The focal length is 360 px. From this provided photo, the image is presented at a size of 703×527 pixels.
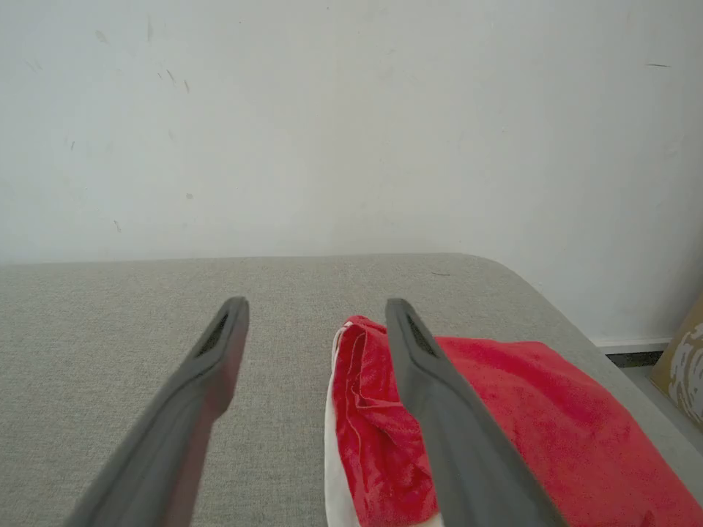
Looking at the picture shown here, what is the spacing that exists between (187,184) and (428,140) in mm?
368

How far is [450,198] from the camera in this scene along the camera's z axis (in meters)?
0.59

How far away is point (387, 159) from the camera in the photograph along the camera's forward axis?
0.55m

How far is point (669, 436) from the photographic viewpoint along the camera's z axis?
26.1cm

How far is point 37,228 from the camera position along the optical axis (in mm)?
538

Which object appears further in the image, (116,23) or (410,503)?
(116,23)

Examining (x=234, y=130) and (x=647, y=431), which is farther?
(x=234, y=130)

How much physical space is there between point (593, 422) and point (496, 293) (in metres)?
0.20

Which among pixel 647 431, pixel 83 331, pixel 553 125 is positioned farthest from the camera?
pixel 553 125

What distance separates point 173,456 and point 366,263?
39.7 cm

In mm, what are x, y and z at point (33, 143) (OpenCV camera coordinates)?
(-462, -175, 472)

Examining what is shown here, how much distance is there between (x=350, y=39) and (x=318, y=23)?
0.04m

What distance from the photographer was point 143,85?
453 millimetres

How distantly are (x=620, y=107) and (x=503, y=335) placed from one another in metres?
0.44

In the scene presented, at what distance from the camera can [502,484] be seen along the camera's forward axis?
0.06 metres

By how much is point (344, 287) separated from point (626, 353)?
2.446 feet

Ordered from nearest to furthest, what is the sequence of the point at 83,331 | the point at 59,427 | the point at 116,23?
1. the point at 59,427
2. the point at 83,331
3. the point at 116,23

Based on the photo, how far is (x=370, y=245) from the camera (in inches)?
24.41

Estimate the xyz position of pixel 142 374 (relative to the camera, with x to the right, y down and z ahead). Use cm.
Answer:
(-15.8, 8.4, 25.8)

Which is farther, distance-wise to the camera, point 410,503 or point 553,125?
point 553,125

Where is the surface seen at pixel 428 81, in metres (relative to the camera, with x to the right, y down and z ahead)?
(0.104, -0.248, 0.500)

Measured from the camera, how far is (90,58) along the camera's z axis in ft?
1.41

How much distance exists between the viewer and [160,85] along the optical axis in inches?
17.95
